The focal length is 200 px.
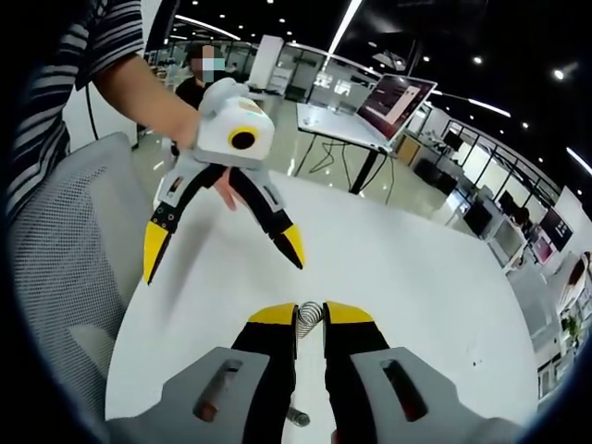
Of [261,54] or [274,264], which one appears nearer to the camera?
[274,264]

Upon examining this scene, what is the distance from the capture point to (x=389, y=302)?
0.28 metres

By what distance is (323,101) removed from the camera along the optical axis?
429.6cm

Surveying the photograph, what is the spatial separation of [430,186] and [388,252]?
4.65 metres

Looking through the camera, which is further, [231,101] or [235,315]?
[235,315]

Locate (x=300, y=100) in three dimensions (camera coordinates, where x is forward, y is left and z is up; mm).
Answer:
(4328, 98, 3027)

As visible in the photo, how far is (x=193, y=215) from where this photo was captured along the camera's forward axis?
0.30 meters

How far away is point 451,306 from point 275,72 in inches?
209.72

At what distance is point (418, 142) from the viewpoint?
378.5 cm

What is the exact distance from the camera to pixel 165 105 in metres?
0.17

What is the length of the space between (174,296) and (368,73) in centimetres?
558.5

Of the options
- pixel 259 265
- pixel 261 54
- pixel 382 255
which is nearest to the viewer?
pixel 259 265

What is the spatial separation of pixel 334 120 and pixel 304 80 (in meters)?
4.68

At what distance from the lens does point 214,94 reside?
14.0 centimetres

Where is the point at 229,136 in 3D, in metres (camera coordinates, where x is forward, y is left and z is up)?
(0.153, 0.065, 0.073)

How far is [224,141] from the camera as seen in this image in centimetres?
15.7

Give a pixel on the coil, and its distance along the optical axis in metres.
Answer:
[309, 317], 0.111 metres

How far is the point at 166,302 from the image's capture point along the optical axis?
18.2 cm
